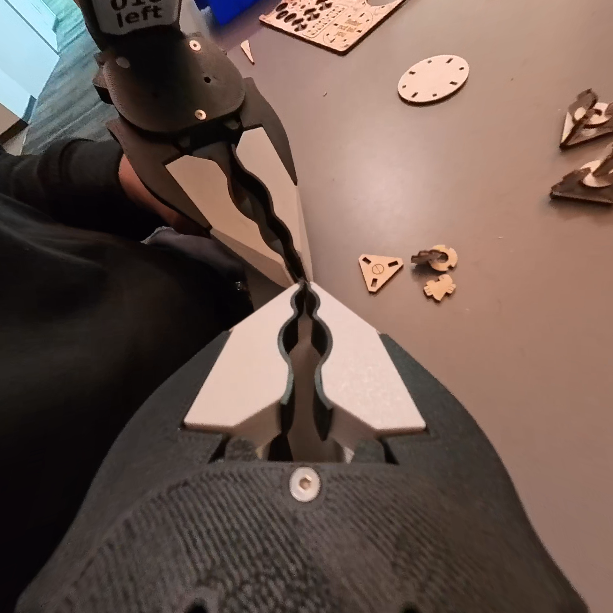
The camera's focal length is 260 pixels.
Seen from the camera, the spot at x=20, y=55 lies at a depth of 118.1 inches.
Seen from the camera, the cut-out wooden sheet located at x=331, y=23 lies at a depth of 11.4 inches.
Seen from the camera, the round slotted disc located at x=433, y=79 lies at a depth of 8.4 inches.
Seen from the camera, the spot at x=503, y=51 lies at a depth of 8.0 inches.
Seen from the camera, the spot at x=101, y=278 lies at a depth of 7.0 inches.
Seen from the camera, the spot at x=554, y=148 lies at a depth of 6.5 inches.
